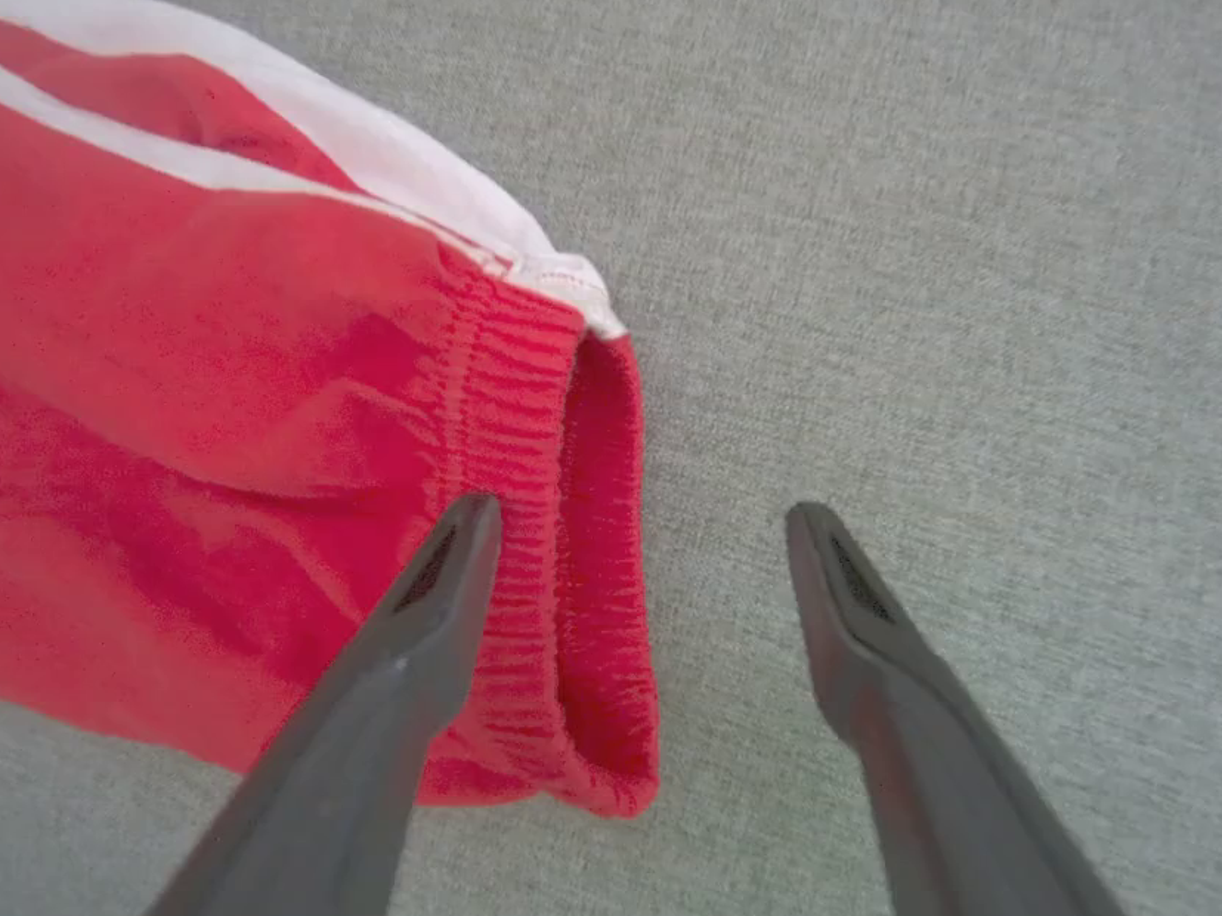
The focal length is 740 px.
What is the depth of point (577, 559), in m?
0.136
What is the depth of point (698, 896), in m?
0.137
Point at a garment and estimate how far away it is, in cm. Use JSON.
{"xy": [123, 325], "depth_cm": 14.6}
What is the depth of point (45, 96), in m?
0.164
